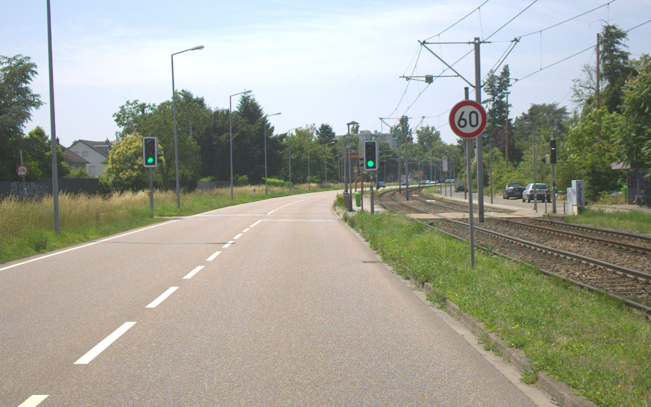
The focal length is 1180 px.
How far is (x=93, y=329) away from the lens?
11983mm

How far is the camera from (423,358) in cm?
999

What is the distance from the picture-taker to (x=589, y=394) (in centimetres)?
776

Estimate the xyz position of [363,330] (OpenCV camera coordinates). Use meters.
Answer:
(0.38, 1.27, 11.89)

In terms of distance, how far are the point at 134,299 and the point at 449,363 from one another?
20.1ft

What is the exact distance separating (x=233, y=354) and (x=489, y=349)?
2.27 meters

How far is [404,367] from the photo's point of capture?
949cm

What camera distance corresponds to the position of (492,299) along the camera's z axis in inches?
511

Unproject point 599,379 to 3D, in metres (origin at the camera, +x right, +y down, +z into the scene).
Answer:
(1.87, 1.19, 8.08)

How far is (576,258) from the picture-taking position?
26.0m

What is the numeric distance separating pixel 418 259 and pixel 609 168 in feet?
183

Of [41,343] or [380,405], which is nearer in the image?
[380,405]

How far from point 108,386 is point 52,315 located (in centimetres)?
491

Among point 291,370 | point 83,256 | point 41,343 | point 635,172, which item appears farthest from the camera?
point 635,172

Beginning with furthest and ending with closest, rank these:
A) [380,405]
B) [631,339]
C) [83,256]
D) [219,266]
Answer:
[83,256]
[219,266]
[631,339]
[380,405]

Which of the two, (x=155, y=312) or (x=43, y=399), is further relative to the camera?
(x=155, y=312)

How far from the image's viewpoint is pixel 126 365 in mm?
9600

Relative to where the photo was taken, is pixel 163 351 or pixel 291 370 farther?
pixel 163 351

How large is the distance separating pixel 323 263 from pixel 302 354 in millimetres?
11566

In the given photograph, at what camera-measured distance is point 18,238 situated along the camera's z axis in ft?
92.8

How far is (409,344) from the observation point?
425 inches

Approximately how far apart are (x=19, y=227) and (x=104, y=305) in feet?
53.0

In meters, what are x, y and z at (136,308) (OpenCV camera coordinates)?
(-2.22, 1.23, 13.89)
